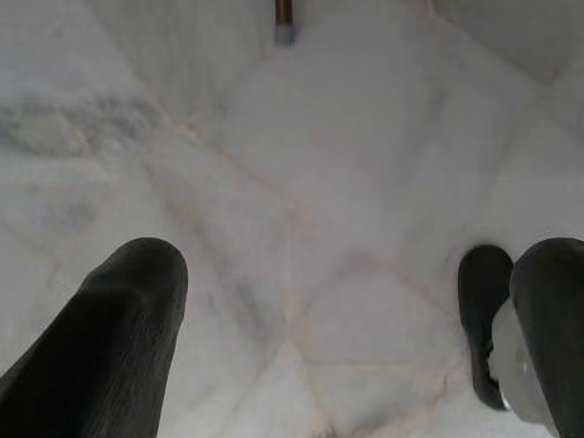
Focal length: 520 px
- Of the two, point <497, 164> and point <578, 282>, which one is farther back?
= point <497, 164>
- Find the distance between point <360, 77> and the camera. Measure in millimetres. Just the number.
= 622
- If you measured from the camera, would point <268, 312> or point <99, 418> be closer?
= point <99, 418>
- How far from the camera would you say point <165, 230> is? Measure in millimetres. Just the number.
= 646
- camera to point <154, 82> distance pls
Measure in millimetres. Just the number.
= 670
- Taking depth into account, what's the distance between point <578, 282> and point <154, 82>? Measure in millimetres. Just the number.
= 657
